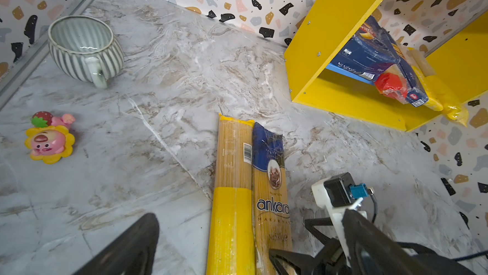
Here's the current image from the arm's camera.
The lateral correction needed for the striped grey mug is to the left.
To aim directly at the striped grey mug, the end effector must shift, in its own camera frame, up.
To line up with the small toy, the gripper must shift left.
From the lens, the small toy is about 263 mm away.
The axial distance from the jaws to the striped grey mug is 252 mm.
